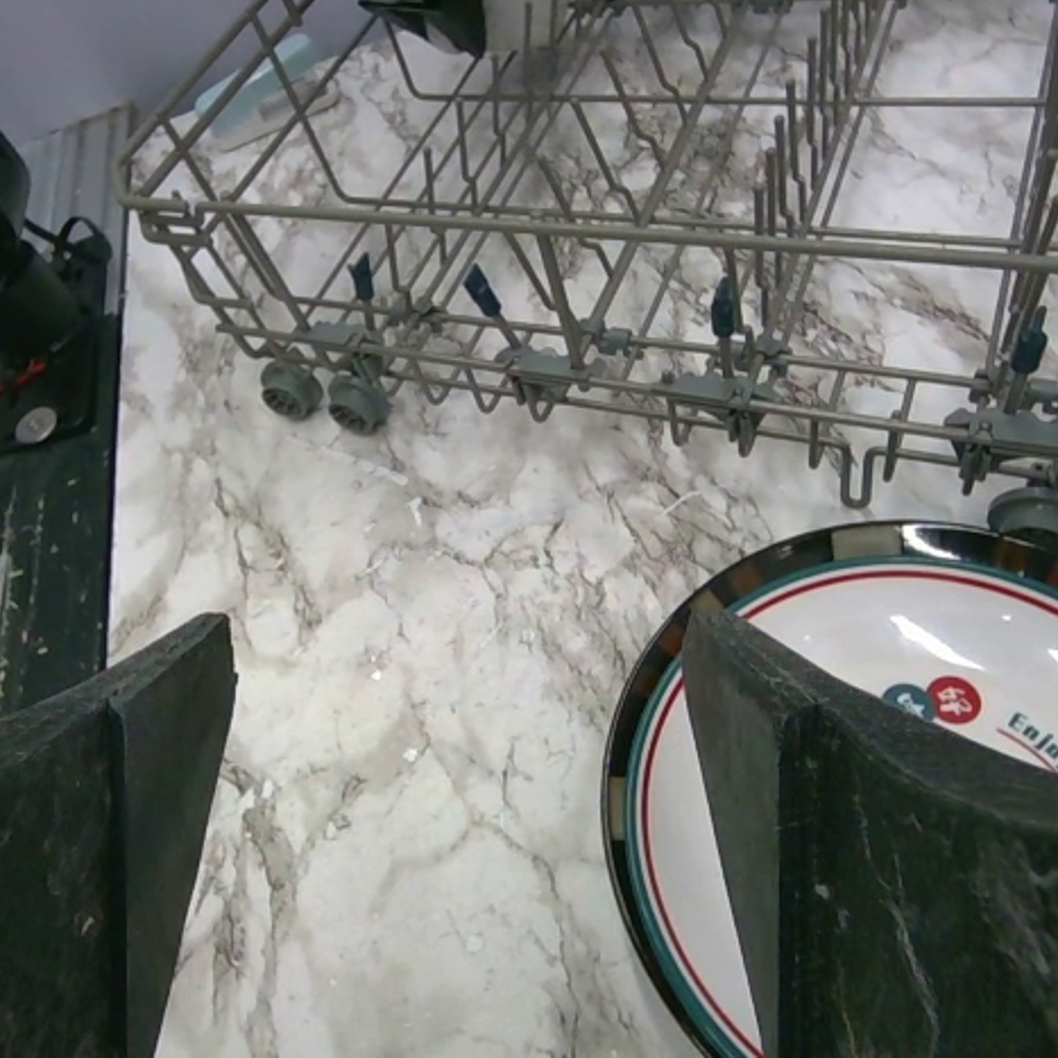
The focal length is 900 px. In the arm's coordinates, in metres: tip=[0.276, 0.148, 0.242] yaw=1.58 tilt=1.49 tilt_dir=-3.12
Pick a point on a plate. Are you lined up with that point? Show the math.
Plate: pixel (1002, 640)
Where the gripper would land, going straight down: (603, 884)
Gap right in the picture ≈ 0.153 m
Gap up in the picture ≈ 0.076 m
Picture right, in the arm's axes = (cos(yaw), sin(yaw)) = (cos(1.58), sin(1.58)) = (-0.009, 1.000)
Picture up, in the arm's axes = (-sin(yaw), cos(yaw)) = (-1.000, -0.009)
Move = gap right × picture right + gap up × picture up = 0.153 × (-0.009, 1.000) + 0.076 × (-1.000, -0.009) = (-0.077, 0.152) m
Target = tip + move = (0.276, 0.148) + (-0.077, 0.152) = (0.199, 0.300) m
Length of the move = √((-0.077)² + 0.152²) = 0.170 m
Lined up (within 0.02 m)? 0.170 ≥ 0.02, so no
